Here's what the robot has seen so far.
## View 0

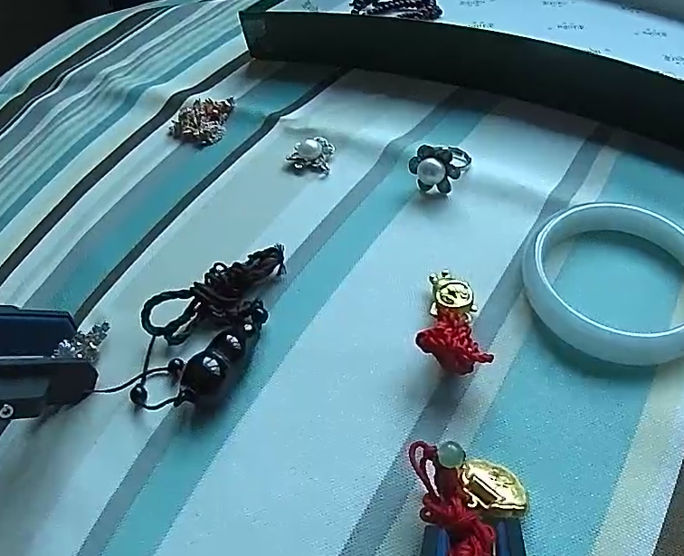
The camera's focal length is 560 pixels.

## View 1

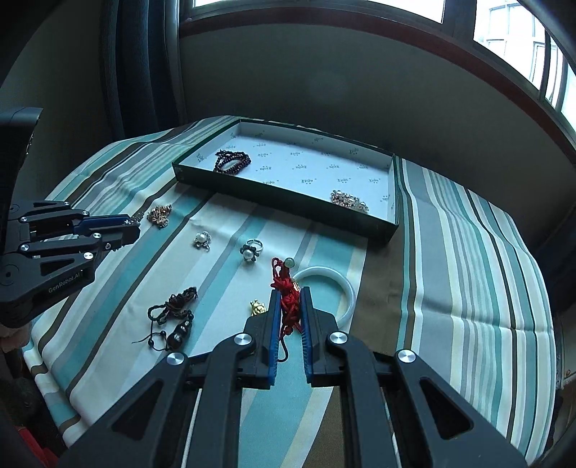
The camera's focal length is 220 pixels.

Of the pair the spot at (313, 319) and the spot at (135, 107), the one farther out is the spot at (135, 107).
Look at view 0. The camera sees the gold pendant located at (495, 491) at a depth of 124 millimeters.
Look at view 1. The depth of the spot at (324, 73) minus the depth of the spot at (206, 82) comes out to -129 millimeters.
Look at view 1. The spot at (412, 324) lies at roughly 193 millimeters from the camera.
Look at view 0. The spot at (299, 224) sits 226 millimeters from the camera.
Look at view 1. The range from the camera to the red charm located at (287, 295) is 123 millimeters.
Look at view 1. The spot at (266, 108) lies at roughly 746 millimeters from the camera.
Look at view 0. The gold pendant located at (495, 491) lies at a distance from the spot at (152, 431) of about 113 millimeters.
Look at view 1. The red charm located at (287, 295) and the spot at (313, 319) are 33 millimeters apart.
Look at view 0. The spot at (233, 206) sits 243 millimeters from the camera.
